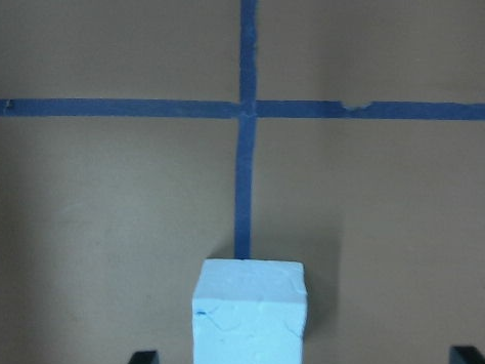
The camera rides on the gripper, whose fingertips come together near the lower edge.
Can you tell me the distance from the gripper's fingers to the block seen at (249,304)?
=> ~8.3 cm.
